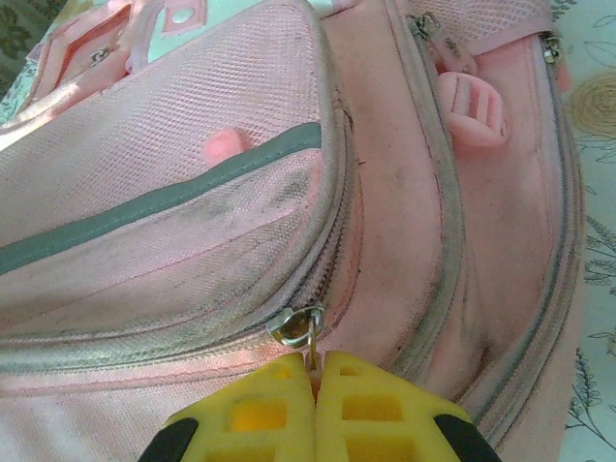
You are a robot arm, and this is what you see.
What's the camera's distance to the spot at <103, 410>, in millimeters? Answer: 112 mm
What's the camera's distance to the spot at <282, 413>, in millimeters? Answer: 71 mm
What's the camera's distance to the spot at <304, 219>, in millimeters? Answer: 95 mm
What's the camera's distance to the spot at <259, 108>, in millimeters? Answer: 121 mm
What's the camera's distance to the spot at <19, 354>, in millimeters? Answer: 109 mm
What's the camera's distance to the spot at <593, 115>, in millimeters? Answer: 208 mm
